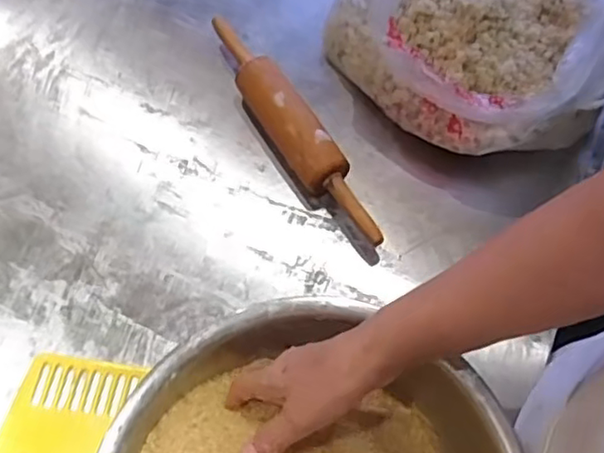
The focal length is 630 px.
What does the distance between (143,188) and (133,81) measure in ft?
0.506

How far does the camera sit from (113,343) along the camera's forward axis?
0.639 metres

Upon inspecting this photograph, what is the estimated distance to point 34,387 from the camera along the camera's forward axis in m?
0.616

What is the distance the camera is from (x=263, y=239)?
68.7cm

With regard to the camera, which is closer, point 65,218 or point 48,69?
point 65,218

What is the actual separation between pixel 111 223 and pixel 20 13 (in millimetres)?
332

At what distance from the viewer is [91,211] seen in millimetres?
698

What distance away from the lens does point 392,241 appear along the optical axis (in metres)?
0.675

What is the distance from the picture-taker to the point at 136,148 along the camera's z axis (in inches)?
28.87

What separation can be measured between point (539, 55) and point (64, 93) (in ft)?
1.850

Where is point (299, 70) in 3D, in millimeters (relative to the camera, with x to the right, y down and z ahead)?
(-2, -199, 788)

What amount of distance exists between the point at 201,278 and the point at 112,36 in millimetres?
352

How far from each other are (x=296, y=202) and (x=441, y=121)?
18.6 centimetres

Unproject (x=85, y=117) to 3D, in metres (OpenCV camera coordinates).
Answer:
(-0.253, -0.130, 0.756)

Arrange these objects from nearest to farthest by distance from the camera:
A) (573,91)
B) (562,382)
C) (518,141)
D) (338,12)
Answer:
(562,382)
(573,91)
(518,141)
(338,12)

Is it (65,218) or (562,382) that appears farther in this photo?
(65,218)

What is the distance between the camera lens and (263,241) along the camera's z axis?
68.6 centimetres

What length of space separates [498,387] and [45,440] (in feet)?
1.424

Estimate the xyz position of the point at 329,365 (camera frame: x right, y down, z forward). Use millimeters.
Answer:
(21, 100, 464)

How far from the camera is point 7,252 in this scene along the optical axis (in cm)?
67.5

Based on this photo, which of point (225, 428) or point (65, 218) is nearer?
point (225, 428)

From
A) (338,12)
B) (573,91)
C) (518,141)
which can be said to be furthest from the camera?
(338,12)

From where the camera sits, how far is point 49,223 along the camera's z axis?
690 millimetres
